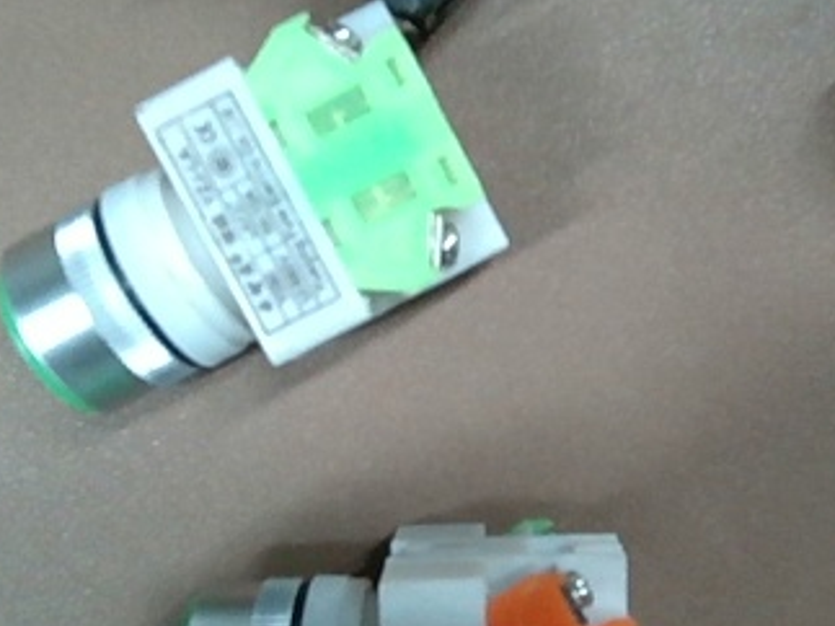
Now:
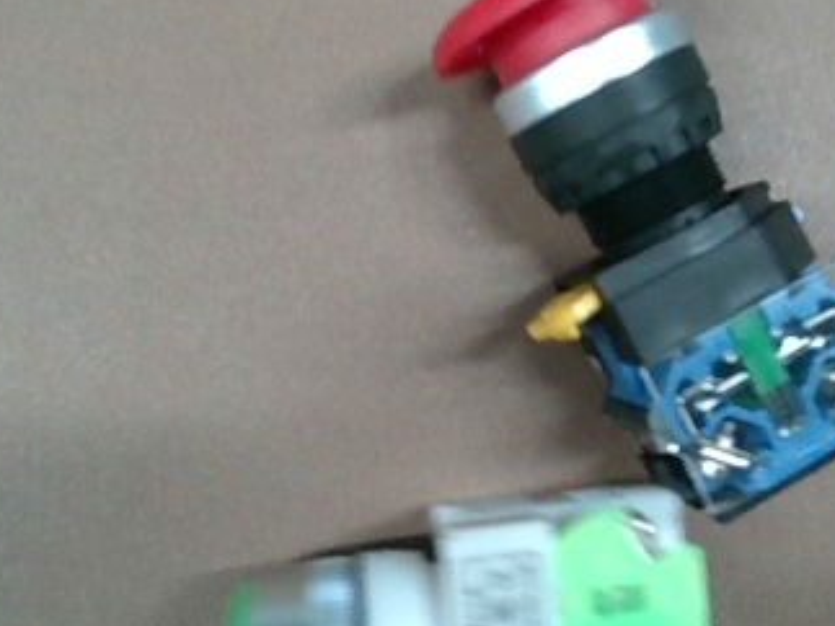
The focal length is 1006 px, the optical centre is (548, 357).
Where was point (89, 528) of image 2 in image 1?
out of view
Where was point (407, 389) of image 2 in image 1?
[138, 34]
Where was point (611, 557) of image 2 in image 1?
[323, 75]
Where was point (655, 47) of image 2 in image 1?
out of view
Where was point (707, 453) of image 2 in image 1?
out of view
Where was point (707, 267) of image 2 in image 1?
out of view
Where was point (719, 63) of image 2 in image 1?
out of view
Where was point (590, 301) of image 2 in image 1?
out of view
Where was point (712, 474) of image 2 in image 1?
out of view
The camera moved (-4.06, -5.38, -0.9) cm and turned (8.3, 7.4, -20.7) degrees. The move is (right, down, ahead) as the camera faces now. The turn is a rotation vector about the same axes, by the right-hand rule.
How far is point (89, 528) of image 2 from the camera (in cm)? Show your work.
Match in image 1: out of view, so can't triangulate
Estimated depth: about 14.8 cm
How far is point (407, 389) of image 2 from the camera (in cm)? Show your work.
Match in image 1: (138, 34)
Lens distortion: small
Without the rotation = (138, 34) rotated by (-8.3, -7.4, 20.7) degrees = (123, 27)
Parallax in y = 27 - 389 = -362 px
Pixels from centre = 27 - 357 = -330 px
Depth = (focal length * move down - pixels from centre * move ahead) / parallax = (1006 * (-5.38) - (-330) * (-0.9)) / (-362) = (-5412.28 - 297) / (-362) = -5709.28 / (-362) = 15.8 cm
